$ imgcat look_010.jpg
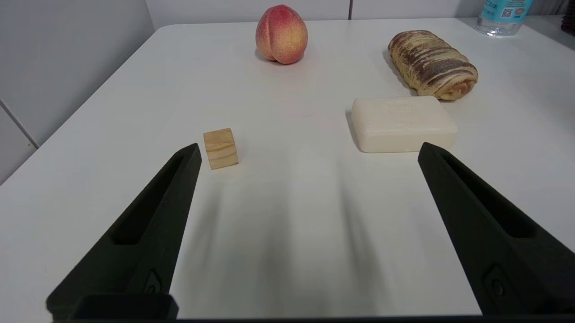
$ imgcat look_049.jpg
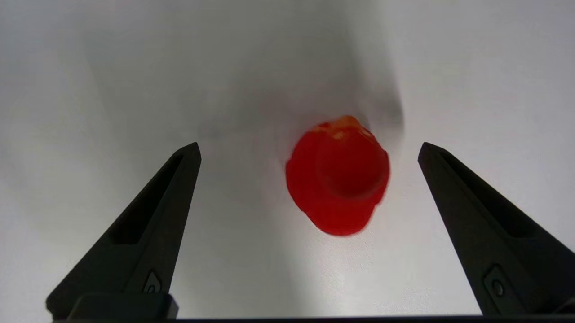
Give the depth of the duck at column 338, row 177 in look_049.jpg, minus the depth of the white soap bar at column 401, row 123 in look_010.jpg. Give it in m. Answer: -0.160 metres
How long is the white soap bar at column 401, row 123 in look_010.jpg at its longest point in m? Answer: 0.091 metres
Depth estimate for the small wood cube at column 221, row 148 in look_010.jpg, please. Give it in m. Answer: 0.247 metres
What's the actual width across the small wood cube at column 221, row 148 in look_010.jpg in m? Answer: 0.025 metres
